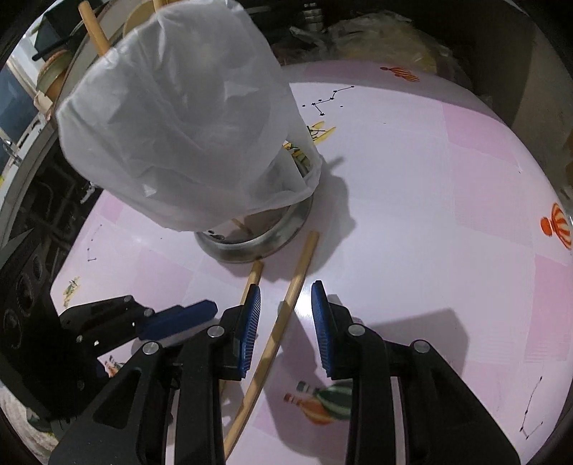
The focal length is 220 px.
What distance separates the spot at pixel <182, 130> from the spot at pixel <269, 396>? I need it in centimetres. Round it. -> 17
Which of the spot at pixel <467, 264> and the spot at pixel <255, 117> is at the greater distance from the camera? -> spot at pixel <467, 264>
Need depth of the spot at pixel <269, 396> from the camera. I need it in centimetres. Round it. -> 13
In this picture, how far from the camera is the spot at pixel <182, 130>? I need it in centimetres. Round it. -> 6
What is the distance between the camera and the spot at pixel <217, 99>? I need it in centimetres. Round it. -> 6
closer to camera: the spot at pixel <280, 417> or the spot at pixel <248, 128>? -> spot at pixel <248, 128>
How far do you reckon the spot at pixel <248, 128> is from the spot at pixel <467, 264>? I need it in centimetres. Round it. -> 17
